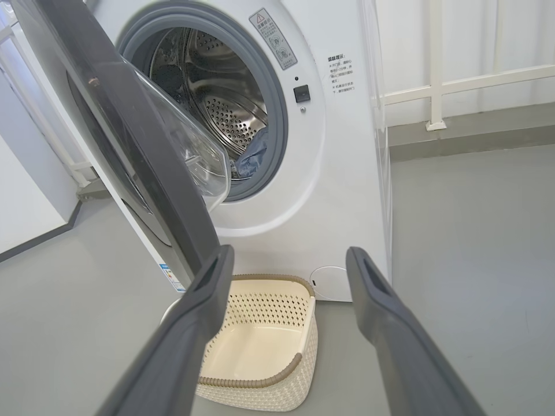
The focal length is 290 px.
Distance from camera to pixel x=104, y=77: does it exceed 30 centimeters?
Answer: no
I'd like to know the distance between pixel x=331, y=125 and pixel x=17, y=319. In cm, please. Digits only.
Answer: 124.1
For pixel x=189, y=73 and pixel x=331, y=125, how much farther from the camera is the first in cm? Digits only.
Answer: 30.4
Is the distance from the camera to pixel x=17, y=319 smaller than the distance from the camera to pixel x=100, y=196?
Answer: yes
